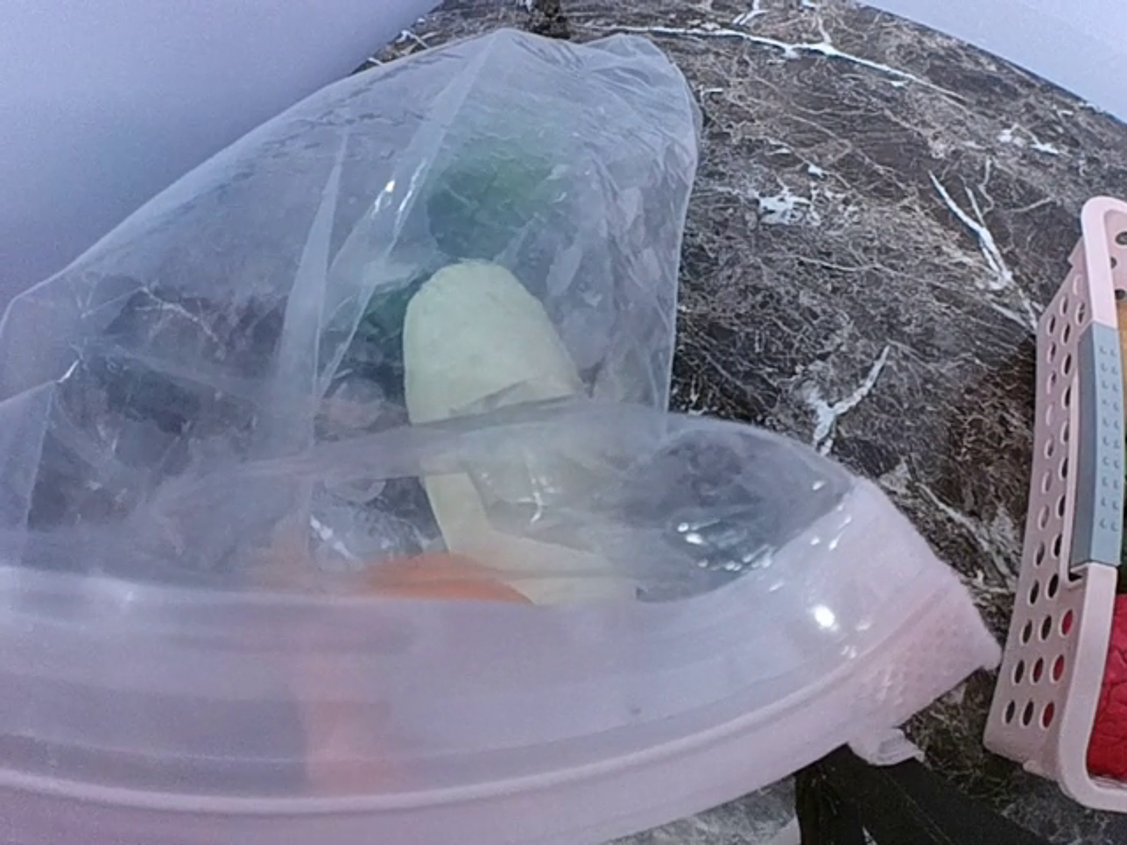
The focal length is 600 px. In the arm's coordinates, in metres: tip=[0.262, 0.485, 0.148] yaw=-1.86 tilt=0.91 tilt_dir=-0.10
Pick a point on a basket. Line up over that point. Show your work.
Basket: at (1039, 669)
Spot straight below the gripper: (635, 705)
Offset right in the image ≈ 0.144 m
Offset up in the image ≈ -0.007 m (measured in the arm's xy plane; from this camera angle, the point appears above the landing spot)
Image right, in the arm's axes = (cos(yaw), sin(yaw)) = (cos(-1.86), sin(-1.86)) = (-0.285, -0.958)
Image up, in the arm's axes = (-sin(yaw), cos(yaw)) = (0.958, -0.285)
Move = offset right × image right + offset up × image up = 0.144 × (-0.285, -0.958) + (-0.007) × (0.958, -0.285) = (-0.048, -0.136) m
New position = tip + move = (0.262, 0.485) + (-0.048, -0.136) = (0.214, 0.349) m
Length of the move = √((-0.048)² + (-0.136)²) = 0.144 m
Lined up before the move (within 0.02 m)? 0.144 ≥ 0.02, so no
